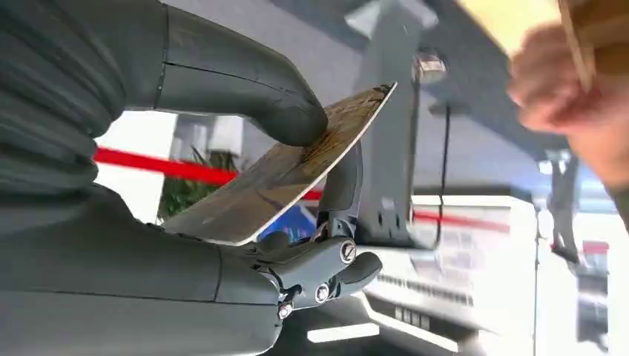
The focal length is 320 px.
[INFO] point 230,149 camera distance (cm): 283.9
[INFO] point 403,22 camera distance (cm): 139.8
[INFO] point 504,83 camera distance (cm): 193.3
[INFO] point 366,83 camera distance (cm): 135.4
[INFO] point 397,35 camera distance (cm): 137.6
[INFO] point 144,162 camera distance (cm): 97.1
